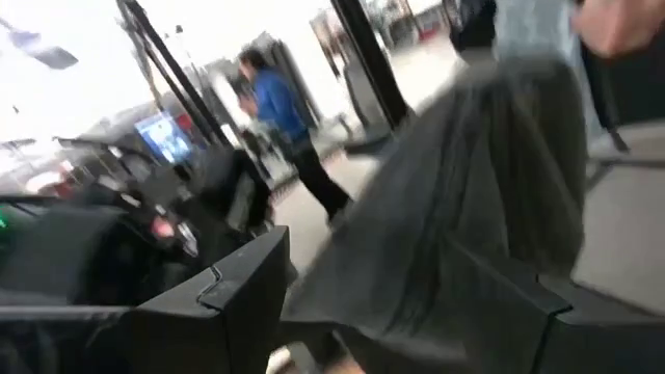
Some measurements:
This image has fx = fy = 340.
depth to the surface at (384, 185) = 4.4 in
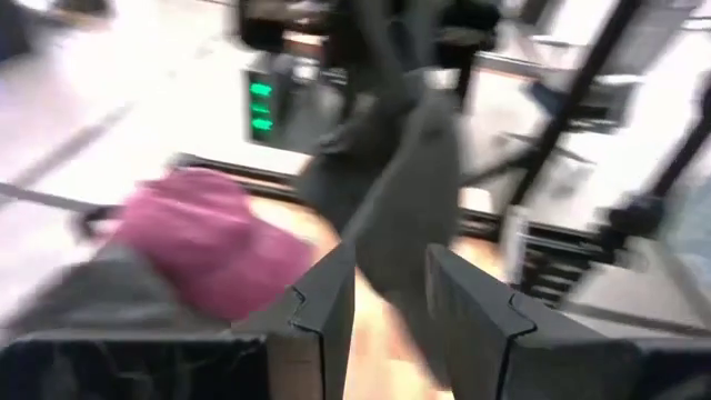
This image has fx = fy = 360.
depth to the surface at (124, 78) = 109.5 in
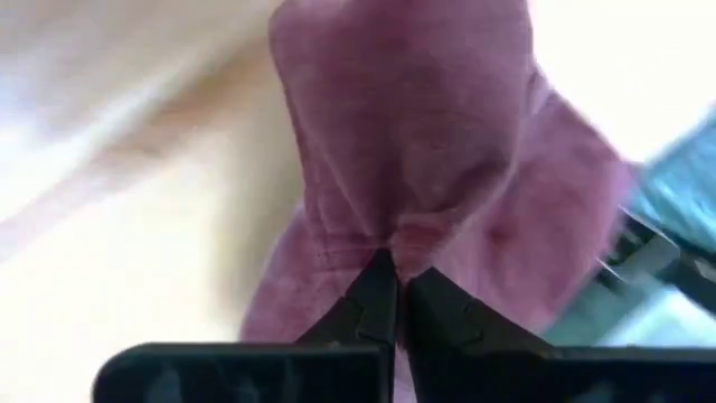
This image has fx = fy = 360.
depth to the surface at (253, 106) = 4.9 in
